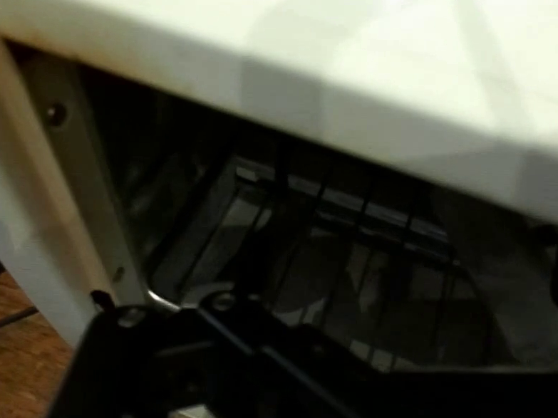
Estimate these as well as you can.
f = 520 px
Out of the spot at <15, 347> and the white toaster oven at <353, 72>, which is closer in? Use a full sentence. For the spot at <15, 347> versus the white toaster oven at <353, 72>, closer to the camera is the white toaster oven at <353, 72>.
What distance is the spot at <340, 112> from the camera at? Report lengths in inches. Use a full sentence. The camera depth at the spot at <340, 112> is 3.3 inches.
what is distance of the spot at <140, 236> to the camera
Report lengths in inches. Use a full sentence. The estimated depth of the spot at <140, 236> from the camera is 7.3 inches.
